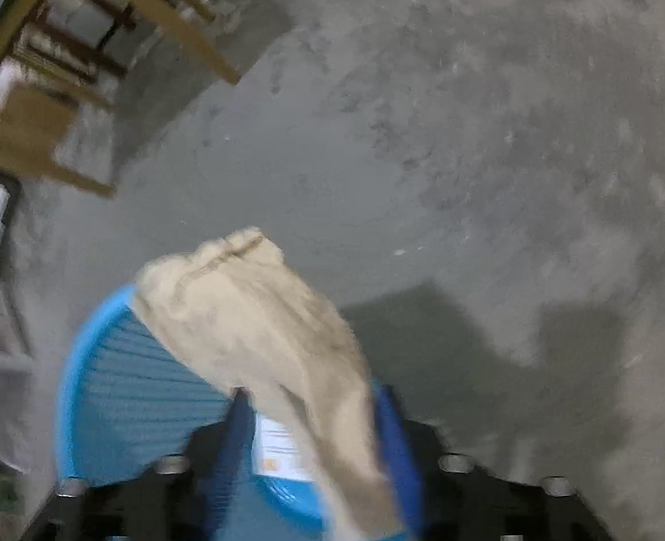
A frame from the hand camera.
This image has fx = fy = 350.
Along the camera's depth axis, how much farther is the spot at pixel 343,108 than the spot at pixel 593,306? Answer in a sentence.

Depth difference is 158 mm.

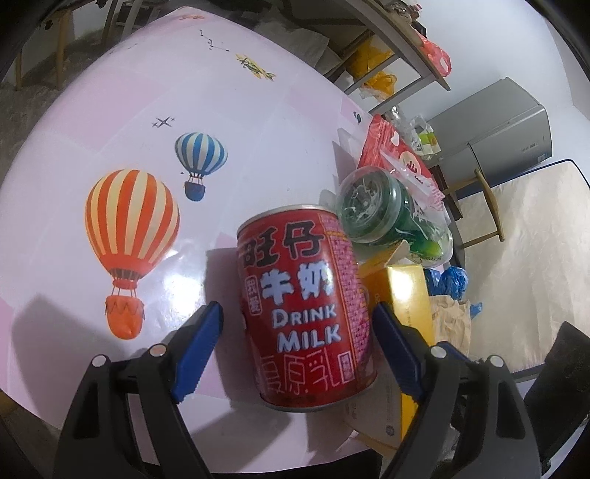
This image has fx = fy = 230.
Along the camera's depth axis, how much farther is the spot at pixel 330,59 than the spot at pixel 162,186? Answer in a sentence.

Depth difference is 775 mm.

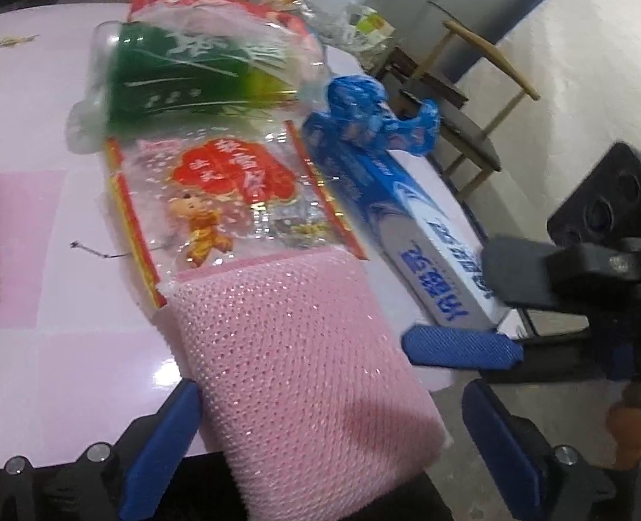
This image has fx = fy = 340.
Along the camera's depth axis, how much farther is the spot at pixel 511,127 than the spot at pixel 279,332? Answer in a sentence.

Depth difference is 1231 mm.

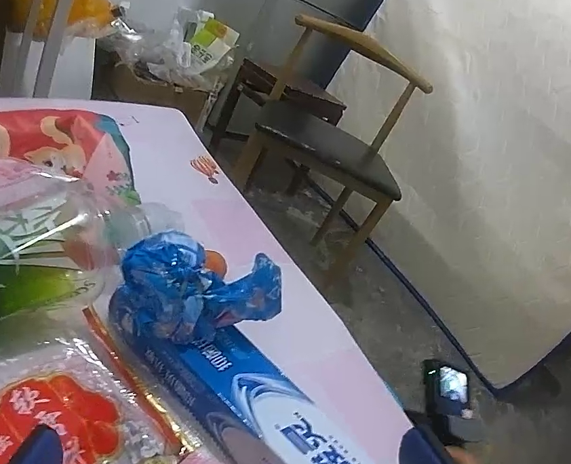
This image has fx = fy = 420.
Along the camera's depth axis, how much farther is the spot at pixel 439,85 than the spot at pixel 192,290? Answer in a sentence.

Depth difference is 1276 mm.

